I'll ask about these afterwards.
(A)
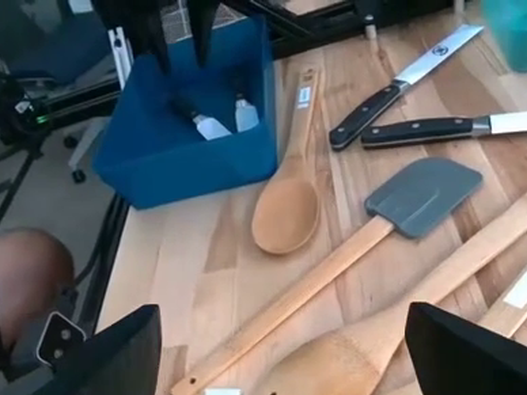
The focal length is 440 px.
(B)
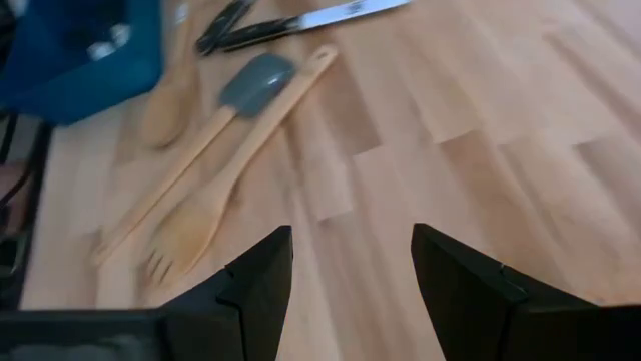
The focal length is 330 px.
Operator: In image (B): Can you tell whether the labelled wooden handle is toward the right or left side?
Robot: left
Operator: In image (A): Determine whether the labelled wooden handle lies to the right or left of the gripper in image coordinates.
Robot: right
